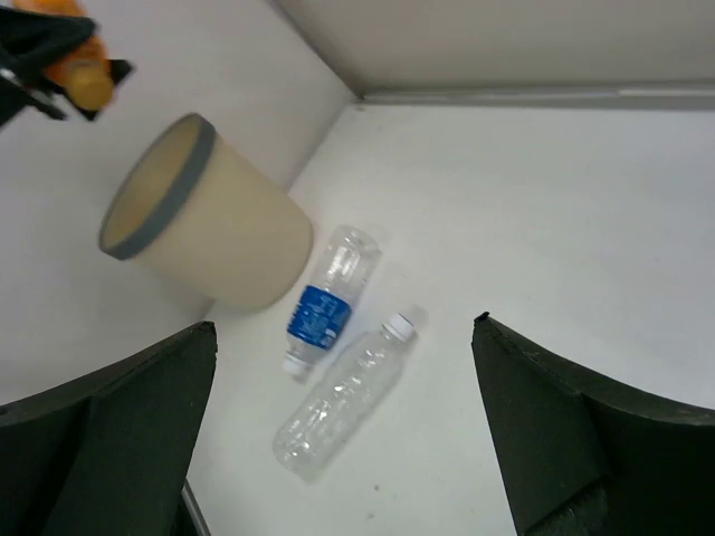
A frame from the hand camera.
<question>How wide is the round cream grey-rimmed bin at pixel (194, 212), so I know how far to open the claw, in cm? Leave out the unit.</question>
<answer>19.8</answer>
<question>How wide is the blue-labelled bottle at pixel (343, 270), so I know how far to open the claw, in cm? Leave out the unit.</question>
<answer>6.8</answer>
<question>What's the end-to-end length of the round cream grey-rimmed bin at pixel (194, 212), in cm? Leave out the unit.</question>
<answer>32.3</answer>
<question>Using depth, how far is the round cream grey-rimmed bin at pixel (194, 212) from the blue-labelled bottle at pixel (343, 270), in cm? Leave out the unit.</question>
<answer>20.8</answer>
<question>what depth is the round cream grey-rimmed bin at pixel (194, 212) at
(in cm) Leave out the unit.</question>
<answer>57.1</answer>
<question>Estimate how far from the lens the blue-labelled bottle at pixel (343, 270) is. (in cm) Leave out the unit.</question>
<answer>59.7</answer>
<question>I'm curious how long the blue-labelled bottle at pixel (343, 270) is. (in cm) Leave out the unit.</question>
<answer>20.9</answer>
